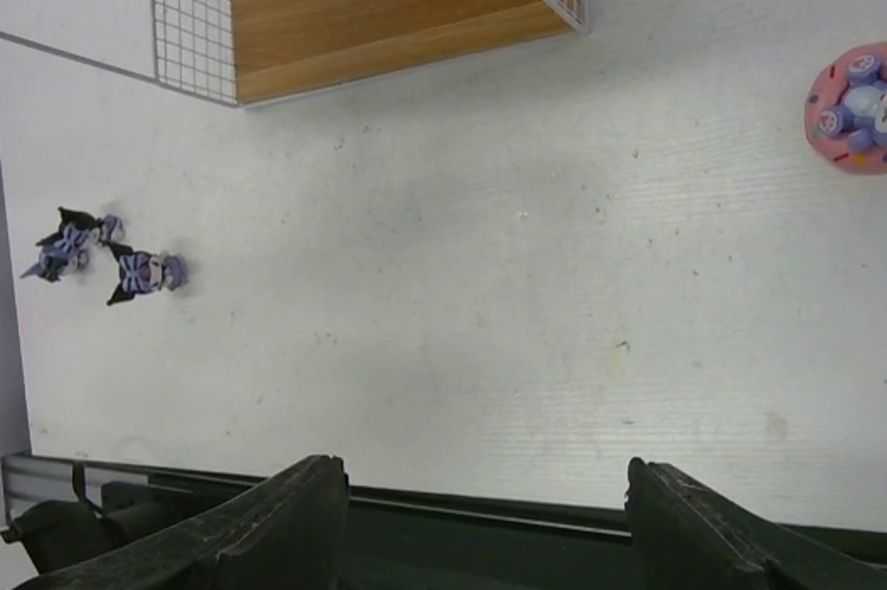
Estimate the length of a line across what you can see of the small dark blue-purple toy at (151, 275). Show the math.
Actual size ~ 5.5 cm
Edge pixels: (121, 275), (186, 277)
Apparent size = sqrt((186 - 121)**2 + (277 - 275)**2) = 65 px
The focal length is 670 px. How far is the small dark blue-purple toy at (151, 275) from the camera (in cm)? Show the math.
Depth = focal length * actual size / apparent size = 670 * 5.5 / 65 = 56.7 cm
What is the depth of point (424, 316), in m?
0.480
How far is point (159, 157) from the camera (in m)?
0.597
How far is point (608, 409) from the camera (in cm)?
42.1
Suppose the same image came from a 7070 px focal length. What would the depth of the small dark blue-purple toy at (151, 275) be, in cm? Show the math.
Depth = focal length * actual size / apparent size = 7070 * 5.5 / 65 = 598.2 cm
